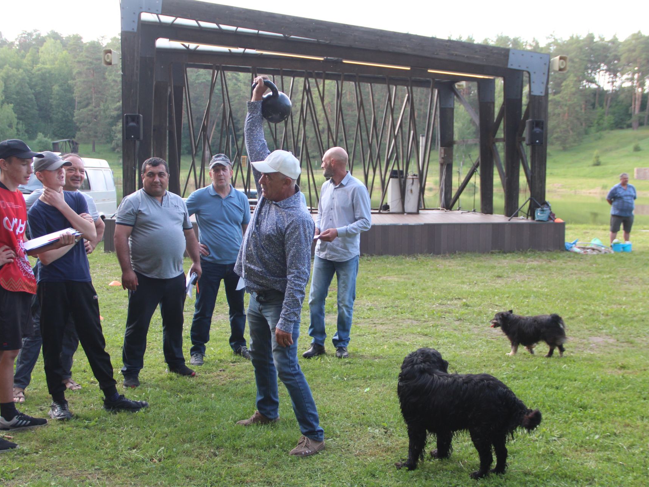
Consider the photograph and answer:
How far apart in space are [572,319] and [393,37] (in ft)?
24.2

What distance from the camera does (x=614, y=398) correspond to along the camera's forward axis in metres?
4.19

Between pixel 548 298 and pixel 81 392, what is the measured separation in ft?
20.4

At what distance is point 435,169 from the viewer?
43.8 m

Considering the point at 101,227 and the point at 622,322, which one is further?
the point at 622,322

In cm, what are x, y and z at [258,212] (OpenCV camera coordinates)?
(-40, -18, 340)

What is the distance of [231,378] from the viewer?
15.6ft

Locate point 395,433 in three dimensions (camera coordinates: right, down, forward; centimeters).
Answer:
(46, 123, 367)

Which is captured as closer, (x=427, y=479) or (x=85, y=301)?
(x=427, y=479)

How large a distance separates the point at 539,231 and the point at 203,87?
118ft

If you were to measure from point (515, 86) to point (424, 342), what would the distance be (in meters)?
9.56

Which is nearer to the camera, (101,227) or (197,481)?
(197,481)

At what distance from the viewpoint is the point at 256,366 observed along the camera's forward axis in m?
3.70

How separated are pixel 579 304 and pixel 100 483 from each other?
6.60 meters

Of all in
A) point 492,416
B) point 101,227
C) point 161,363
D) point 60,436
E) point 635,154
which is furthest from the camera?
point 635,154

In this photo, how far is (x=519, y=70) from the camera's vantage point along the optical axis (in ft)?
43.5

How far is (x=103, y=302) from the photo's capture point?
7.44m

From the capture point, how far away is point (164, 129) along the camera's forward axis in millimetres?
11396

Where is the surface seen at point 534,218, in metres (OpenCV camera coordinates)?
(4.98, -0.60, 13.44)

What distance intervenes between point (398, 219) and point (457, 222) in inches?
52.6

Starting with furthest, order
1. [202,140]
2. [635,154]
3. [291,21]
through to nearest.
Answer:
1. [635,154]
2. [202,140]
3. [291,21]

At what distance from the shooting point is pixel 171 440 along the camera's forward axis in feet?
11.6

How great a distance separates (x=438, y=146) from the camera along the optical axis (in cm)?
1638
